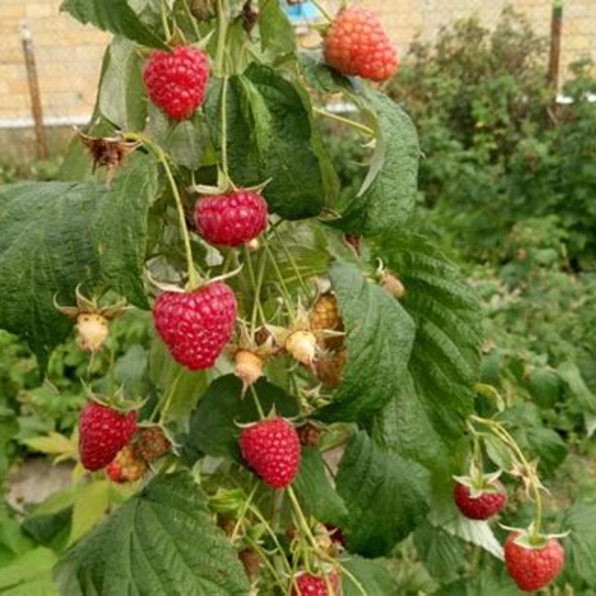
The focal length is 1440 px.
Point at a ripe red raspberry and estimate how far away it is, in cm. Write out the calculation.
Position in the image: (196, 323)
Edges: (172, 355), (225, 284)
Apparent span = sqrt((225 - 172)**2 + (355 - 284)**2) = 89 px
Physical span ~ 2.2 cm
Depth = focal length * physical span / apparent span = 1440 * 2.2 / 89 = 35.6 cm
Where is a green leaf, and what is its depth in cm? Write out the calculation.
Position in the image: (437, 331)
Edges: (416, 234), (458, 439)
Apparent span = sqrt((458 - 416)**2 + (439 - 234)**2) = 209 px
Physical span ~ 6.1 cm
Depth = focal length * physical span / apparent span = 1440 * 6.1 / 209 = 42.0 cm
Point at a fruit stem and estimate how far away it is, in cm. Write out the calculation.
Position in the image: (179, 207)
Edges: (143, 134), (199, 284)
Apparent span = sqrt((199 - 143)**2 + (284 - 134)**2) = 160 px
Physical span ~ 4.1 cm
Depth = focal length * physical span / apparent span = 1440 * 4.1 / 160 = 36.9 cm
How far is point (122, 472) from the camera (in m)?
0.423
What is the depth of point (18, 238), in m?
0.385
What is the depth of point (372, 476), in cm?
48.0
